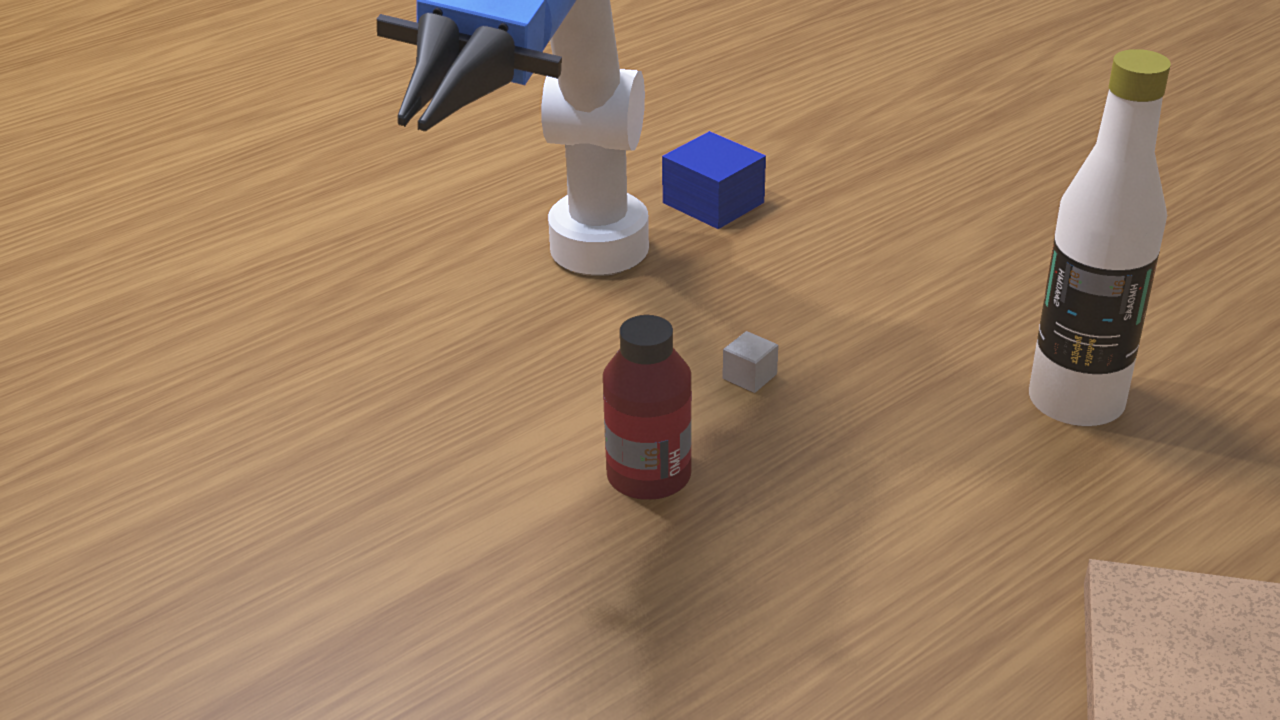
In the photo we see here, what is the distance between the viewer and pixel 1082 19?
1.42 m

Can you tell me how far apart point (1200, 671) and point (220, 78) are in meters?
0.97

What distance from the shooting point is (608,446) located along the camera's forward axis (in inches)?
35.09

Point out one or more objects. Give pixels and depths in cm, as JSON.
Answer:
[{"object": "bottle", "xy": [1104, 255], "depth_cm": 87.2}]

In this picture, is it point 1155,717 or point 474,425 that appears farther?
point 474,425

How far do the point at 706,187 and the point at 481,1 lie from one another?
40.0 cm

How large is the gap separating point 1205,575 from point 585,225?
18.89 inches

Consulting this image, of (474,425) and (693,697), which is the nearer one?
(693,697)

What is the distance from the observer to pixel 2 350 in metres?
1.03

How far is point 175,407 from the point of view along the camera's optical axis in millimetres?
975

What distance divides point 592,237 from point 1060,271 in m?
0.33

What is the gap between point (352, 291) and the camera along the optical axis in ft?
3.54

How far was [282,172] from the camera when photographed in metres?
1.22

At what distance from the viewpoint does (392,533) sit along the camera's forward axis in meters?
0.88

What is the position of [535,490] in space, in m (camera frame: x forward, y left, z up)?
(0.905, 0.062, -0.077)

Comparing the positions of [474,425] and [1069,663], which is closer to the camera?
[1069,663]

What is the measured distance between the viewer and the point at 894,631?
31.87 inches

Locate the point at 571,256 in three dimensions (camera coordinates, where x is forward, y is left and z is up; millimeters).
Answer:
(1081, 49, 73)
